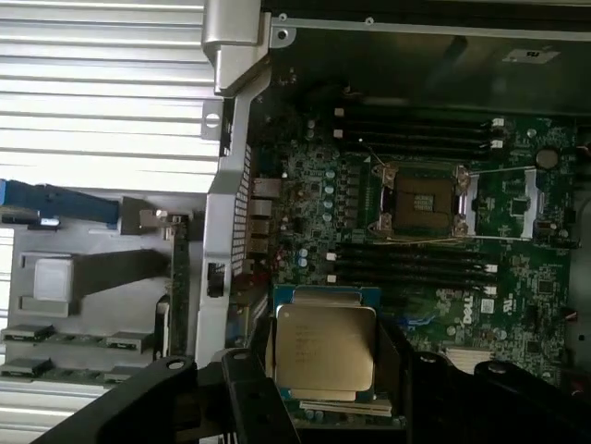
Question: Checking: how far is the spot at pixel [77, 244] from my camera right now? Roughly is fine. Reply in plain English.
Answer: The spot at pixel [77, 244] appears at a camera distance of 383 mm.

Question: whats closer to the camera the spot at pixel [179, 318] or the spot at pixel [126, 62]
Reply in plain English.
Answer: Of the spot at pixel [179, 318] and the spot at pixel [126, 62], the lower depth value goes to the spot at pixel [179, 318].

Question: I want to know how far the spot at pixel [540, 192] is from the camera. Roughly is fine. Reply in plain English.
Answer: The distance between the lens and the spot at pixel [540, 192] is 349 mm.

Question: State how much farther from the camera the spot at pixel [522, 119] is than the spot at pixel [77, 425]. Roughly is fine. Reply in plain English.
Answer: Behind the spot at pixel [77, 425], at a greater camera distance, sits the spot at pixel [522, 119], by 281 mm.

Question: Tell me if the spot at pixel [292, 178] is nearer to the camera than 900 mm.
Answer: Yes.

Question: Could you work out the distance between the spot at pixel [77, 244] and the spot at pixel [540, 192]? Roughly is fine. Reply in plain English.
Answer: In the real scene, the spot at pixel [77, 244] and the spot at pixel [540, 192] are separated by 474 mm, point to point.

